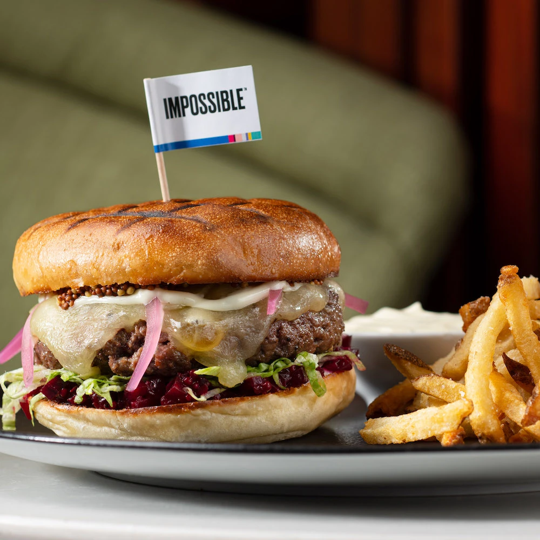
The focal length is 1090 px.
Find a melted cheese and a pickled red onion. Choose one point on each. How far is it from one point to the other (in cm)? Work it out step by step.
Melted cheese: pixel (184, 323), depth ≈ 37.1 cm
Pickled red onion: pixel (148, 342), depth ≈ 36.9 cm
Gap across the image ≈ 1.3 cm
Depth gap = 37.1 - 36.9 = 0.2 cm
Total distance = √(gap across the image² + depth gap²) = √(1.3² + 0.2²) = 1.3 cm
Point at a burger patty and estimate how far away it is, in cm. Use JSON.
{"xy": [176, 362], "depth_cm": 37.4}
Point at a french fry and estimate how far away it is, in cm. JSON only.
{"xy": [482, 373], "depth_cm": 35.3}
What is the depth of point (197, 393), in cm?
37.2
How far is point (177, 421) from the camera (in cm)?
37.0
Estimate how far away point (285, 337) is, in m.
0.391
